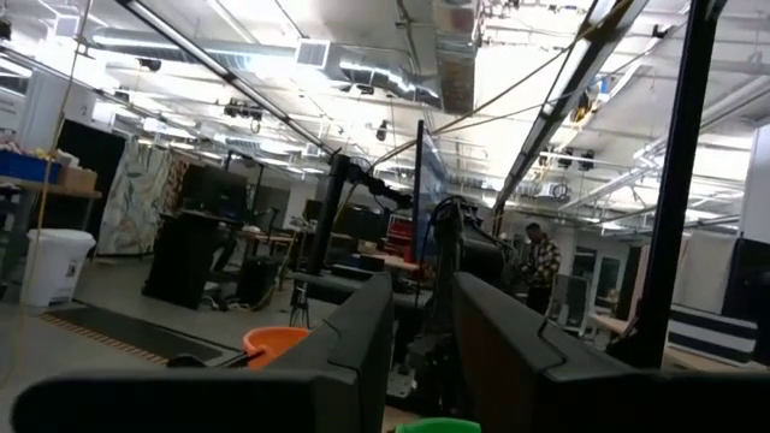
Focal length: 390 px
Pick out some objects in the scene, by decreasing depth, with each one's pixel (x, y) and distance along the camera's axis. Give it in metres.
black monitor: [223, 194]; 4.558 m
cardboard box: [72, 178]; 3.573 m
white plastic bin: [61, 254]; 3.275 m
blue storage bin: [12, 164]; 3.176 m

